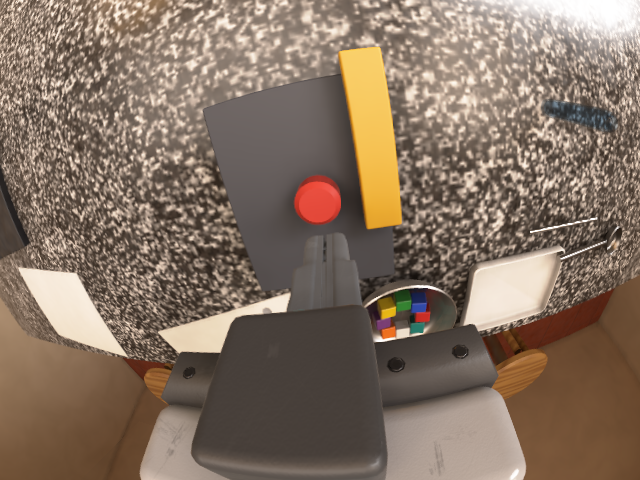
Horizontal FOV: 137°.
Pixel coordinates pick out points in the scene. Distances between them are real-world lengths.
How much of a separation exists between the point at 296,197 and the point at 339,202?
0.033 meters

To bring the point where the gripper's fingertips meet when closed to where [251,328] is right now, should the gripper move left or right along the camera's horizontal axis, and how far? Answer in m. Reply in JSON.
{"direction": "left", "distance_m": 0.020}

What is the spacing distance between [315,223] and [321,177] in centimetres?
3.7

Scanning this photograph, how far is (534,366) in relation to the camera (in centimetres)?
81.1

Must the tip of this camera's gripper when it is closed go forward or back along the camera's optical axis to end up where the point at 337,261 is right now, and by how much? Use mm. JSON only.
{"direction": "back", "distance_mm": 34}

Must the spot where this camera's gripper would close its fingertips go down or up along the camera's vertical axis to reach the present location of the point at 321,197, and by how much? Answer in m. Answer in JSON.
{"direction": "up", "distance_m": 0.040}

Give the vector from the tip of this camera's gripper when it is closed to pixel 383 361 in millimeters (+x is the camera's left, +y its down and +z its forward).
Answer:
(-11, 23, -94)

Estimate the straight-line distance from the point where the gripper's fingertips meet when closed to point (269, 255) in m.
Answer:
0.110

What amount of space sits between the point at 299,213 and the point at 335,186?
1.38 inches

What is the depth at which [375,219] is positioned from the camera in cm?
21.1

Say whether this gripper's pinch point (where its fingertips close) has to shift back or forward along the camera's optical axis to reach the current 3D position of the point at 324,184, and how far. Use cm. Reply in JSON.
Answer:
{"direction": "forward", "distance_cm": 3.9}

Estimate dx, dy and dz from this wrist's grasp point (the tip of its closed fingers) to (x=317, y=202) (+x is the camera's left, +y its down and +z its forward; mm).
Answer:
(7, -37, 43)

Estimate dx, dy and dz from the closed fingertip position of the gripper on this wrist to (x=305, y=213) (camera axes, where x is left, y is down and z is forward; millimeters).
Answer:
(17, -29, 48)

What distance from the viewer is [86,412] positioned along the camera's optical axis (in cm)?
141.3

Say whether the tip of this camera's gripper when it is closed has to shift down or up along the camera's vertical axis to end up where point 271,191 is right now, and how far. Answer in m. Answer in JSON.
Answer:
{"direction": "up", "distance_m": 0.050}

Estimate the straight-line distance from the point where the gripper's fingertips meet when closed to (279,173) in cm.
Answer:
9.3

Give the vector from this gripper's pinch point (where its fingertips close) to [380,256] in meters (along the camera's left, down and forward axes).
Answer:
(-0.052, 0.007, 0.093)

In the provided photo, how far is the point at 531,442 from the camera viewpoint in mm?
1156

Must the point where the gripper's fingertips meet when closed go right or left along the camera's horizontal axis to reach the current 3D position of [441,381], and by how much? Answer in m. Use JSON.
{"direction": "right", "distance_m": 0.024}

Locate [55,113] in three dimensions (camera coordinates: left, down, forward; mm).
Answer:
(346, -165, 198)
